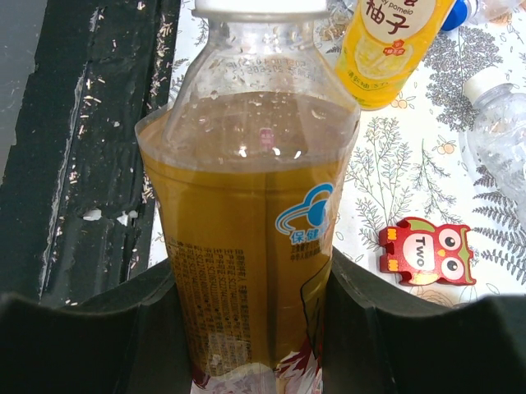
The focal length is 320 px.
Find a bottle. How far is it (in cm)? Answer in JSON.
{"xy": [391, 33], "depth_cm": 22.4}
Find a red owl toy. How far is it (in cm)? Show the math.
Location: (428, 254)
Edges: (386, 252), (470, 250)
Span in the image = √((470 − 386)² + (252 − 250)²) = 84 px
Real span ≈ 6.5 cm
Depth = focal length × real span ÷ span in the image = 320 × 6.5 ÷ 84 = 24.8 cm
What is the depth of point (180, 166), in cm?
7.0
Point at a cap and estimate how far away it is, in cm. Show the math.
Location: (488, 78)
Edges: (478, 72), (488, 90)
Span in the image = √((488 − 478)² + (90 − 72)²) = 21 px
Real span ≈ 1.9 cm
Depth = focal length × real span ÷ span in the image = 320 × 1.9 ÷ 21 = 29.0 cm
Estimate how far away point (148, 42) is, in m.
0.345
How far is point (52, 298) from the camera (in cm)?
26.3
